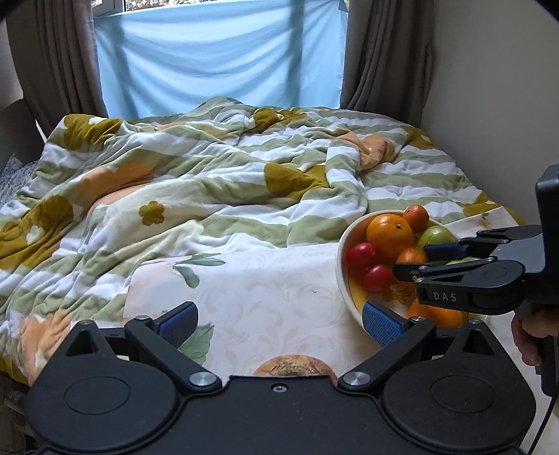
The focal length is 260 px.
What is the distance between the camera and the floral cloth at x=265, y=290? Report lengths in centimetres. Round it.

~27 cm

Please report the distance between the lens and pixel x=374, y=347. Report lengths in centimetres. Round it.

~23 cm

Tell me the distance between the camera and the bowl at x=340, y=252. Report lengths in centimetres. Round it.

~27 cm

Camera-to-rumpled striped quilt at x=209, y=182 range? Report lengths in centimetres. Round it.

~63 cm

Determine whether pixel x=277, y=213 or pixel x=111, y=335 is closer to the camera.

pixel x=111, y=335

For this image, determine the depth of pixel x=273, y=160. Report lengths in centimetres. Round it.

~79 cm

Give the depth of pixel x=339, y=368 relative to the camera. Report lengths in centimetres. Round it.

~22 cm

